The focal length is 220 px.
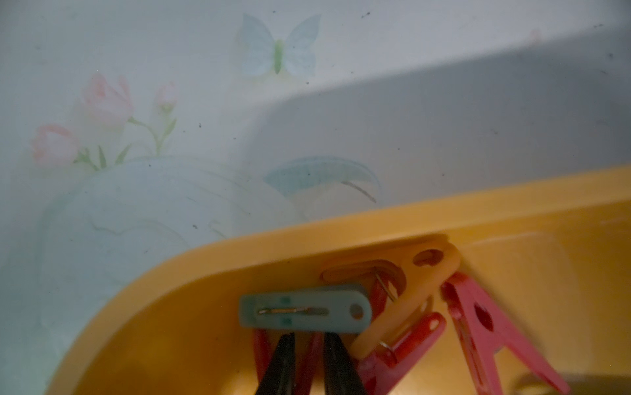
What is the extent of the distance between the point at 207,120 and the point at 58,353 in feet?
0.43

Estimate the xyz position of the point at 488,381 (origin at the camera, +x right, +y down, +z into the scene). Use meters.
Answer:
(0.073, 0.064, 0.089)

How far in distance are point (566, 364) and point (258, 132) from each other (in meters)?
0.17

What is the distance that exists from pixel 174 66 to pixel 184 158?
0.151 feet

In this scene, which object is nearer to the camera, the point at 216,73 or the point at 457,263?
the point at 457,263

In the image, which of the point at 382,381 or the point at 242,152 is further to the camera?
the point at 242,152

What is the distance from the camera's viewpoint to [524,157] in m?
0.10

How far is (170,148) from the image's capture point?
112 millimetres

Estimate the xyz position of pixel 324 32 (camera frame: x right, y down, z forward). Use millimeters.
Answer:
(8, -84, 111)

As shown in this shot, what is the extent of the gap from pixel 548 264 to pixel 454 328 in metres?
0.05

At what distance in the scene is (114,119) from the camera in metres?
0.12

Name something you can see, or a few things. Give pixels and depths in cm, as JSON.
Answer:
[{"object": "teal peg", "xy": [303, 309], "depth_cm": 8.6}, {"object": "red peg", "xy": [309, 348], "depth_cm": 9.5}]

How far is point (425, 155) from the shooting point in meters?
0.10

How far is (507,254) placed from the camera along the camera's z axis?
9.8 centimetres

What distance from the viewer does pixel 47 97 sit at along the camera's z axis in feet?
0.39

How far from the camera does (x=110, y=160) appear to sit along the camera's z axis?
114 millimetres

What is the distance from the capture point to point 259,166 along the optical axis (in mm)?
109
